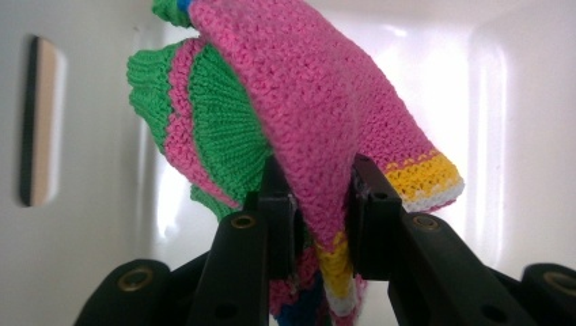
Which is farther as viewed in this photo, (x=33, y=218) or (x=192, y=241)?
(x=192, y=241)

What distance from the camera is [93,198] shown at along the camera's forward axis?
15.7 centimetres

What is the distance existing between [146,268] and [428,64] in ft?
0.695

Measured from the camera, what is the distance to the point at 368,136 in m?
0.117

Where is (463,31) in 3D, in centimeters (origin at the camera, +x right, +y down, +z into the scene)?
(12.4, -9.2, 20.6)

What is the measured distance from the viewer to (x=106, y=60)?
0.533ft

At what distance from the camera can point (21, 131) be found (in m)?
0.115

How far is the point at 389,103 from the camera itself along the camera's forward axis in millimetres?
122

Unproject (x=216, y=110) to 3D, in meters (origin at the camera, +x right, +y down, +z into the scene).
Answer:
(-0.026, -0.019, 0.109)

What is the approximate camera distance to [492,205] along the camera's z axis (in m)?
0.206

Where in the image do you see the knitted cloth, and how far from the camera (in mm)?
(319, 116), 85 mm

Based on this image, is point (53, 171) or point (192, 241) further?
point (192, 241)

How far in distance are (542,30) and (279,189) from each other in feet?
0.783

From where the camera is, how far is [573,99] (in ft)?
0.684

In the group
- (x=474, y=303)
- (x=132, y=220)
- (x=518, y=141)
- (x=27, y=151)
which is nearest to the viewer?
(x=474, y=303)

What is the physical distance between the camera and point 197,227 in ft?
0.623

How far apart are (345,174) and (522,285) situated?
1.85 inches

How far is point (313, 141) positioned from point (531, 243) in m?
0.217
